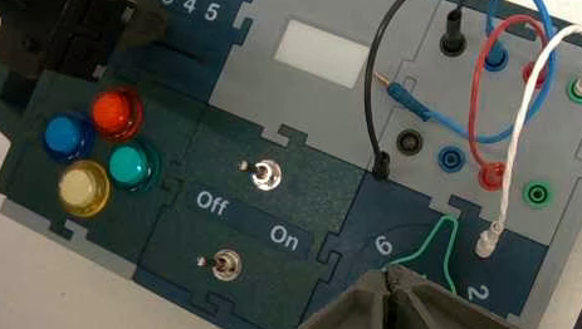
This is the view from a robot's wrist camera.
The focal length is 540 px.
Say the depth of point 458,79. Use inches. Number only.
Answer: 10.6
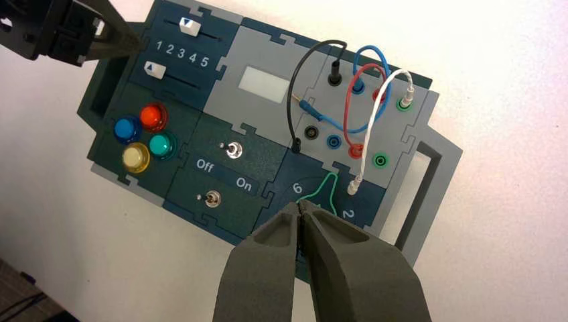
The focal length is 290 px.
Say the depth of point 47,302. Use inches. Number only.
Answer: 16.6
